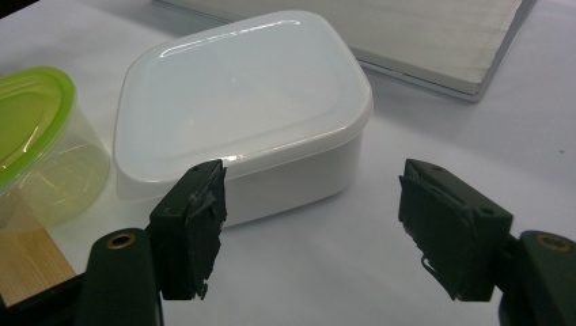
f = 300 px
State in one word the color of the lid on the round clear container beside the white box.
Green
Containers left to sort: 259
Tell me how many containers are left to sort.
There are 259 containers left to sort.
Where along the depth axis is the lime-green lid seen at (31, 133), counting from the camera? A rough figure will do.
Approximately 16 cm.
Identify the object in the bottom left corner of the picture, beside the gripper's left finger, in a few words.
a piece of light brown wood
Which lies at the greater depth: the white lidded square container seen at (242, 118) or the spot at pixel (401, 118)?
The spot at pixel (401, 118).
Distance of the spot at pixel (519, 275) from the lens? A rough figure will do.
Approximately 6 cm.
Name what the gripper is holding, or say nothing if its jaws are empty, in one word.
Nothing
